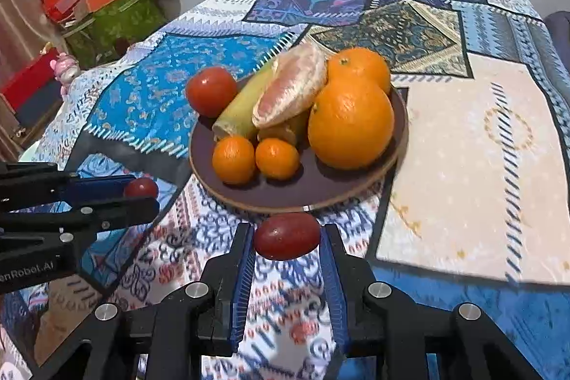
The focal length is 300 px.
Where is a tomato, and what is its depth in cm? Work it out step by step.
Location: (211, 91)
Endpoints: (193, 108), (229, 72)
Apparent span = √((229 - 193)² + (108 - 72)²) = 51 px
Physical span ≈ 4.8 cm
Distance = focal length × physical span / apparent span = 300 × 4.8 / 51 = 28.2 cm
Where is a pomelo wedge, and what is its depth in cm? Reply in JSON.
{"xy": [293, 92], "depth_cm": 22.2}
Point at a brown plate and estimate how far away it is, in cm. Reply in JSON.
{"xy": [293, 193], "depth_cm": 22.0}
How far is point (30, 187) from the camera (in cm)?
14.1
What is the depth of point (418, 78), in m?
0.296
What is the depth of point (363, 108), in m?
0.186
